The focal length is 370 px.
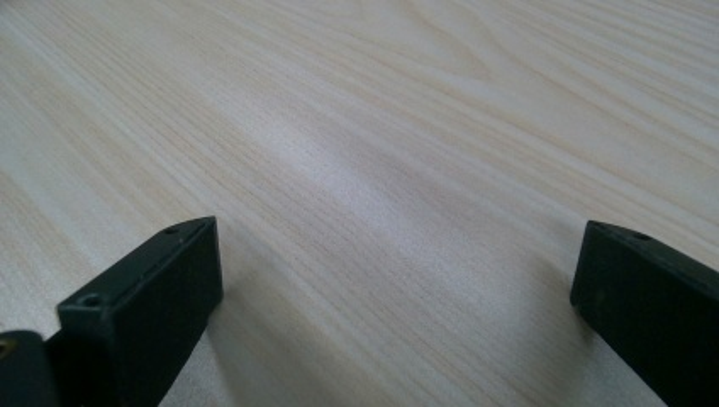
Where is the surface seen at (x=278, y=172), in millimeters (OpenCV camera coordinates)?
(-25, -10, 115)

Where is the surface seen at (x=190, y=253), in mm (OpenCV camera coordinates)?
(-31, 9, 69)

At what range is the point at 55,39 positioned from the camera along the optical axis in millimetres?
143

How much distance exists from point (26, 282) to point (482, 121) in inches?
5.62

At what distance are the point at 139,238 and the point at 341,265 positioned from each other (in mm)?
58

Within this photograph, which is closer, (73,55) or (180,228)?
(180,228)

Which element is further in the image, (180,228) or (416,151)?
(416,151)

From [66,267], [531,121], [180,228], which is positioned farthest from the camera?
[531,121]

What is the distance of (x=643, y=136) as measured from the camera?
12.1 cm

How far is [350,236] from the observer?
4.13 inches

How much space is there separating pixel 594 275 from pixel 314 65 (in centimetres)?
11.0

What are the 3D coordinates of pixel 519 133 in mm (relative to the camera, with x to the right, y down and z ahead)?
(53, -23, 121)

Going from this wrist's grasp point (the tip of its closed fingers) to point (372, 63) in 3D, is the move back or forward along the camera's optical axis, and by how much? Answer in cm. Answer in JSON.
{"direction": "forward", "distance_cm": 2.4}

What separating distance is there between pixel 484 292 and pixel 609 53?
4.30 inches

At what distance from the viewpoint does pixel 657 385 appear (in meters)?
0.064

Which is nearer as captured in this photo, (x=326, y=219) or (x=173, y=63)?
(x=326, y=219)

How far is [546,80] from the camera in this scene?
132 mm

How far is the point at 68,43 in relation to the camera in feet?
0.467

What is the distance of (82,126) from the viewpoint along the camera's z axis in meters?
0.124

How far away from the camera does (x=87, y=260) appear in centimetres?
10.2

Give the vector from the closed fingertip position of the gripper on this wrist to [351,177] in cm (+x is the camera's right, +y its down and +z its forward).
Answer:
(-1.1, -1.5, 0.2)

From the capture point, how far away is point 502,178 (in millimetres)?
113

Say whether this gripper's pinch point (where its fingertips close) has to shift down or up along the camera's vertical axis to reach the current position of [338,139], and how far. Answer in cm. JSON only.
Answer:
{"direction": "up", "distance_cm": 2.7}

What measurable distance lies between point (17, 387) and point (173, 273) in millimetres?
24

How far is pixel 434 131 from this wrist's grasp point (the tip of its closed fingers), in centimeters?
3.6

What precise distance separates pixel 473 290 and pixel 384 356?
0.096 ft

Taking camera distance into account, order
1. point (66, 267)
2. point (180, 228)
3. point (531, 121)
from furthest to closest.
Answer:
point (531, 121), point (66, 267), point (180, 228)
